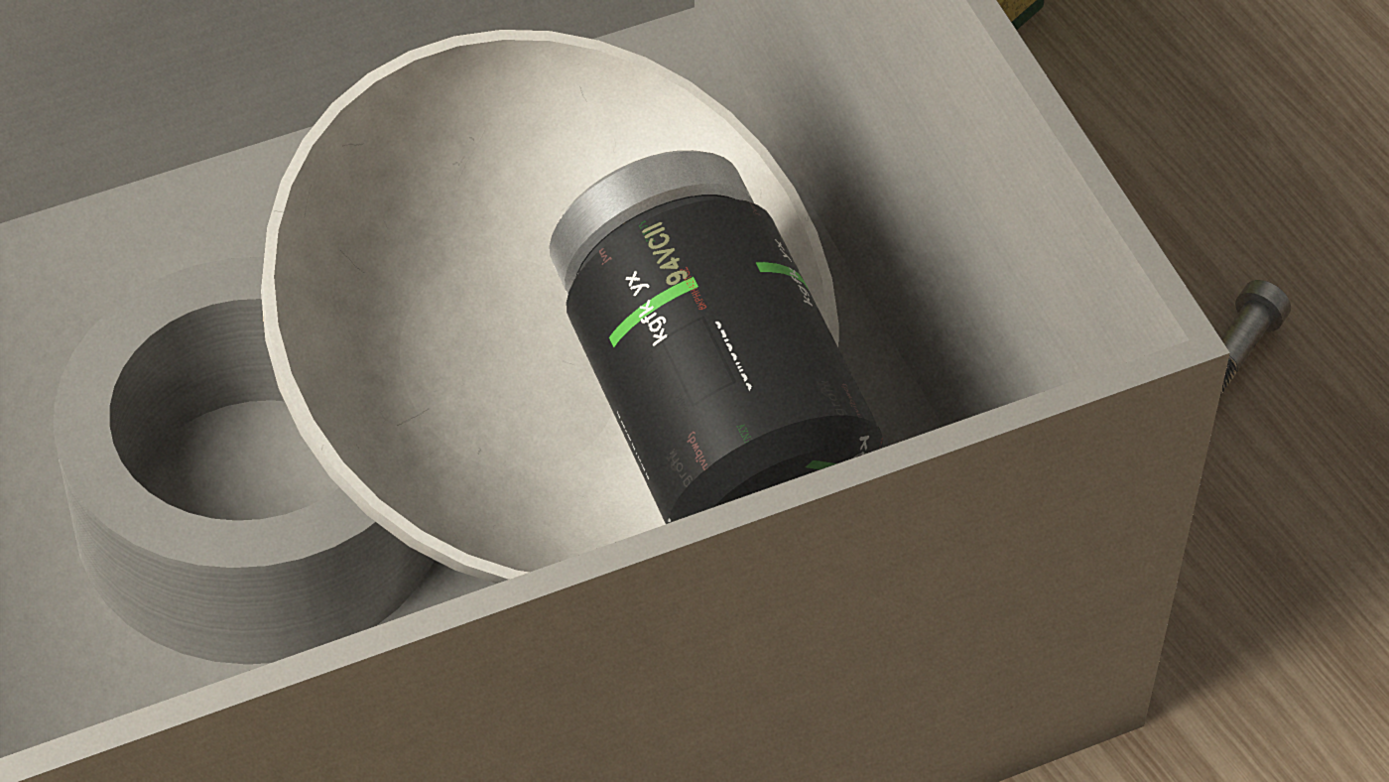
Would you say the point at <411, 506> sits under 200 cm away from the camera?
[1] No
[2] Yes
2
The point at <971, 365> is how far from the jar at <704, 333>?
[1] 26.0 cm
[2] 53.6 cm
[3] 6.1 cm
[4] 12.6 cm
4
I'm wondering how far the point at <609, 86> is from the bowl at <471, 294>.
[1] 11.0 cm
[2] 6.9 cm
2
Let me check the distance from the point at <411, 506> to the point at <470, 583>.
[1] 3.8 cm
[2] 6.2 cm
2
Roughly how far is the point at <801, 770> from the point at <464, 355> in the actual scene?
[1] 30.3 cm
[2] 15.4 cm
2
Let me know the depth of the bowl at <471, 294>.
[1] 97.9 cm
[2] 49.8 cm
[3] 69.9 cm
1
